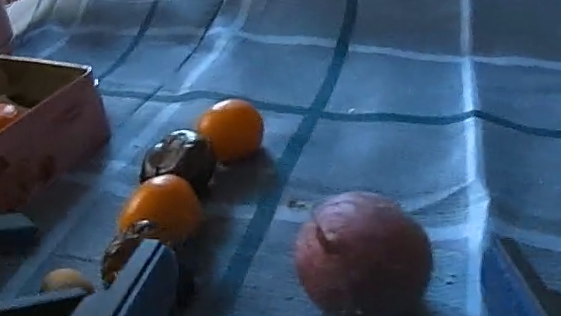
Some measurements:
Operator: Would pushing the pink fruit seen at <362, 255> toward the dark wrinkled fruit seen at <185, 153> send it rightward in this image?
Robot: No.
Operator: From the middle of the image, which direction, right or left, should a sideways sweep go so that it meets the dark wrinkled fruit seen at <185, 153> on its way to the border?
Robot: Left.
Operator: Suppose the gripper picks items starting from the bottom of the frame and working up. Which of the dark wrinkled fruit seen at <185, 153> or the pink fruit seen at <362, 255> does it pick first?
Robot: The pink fruit.
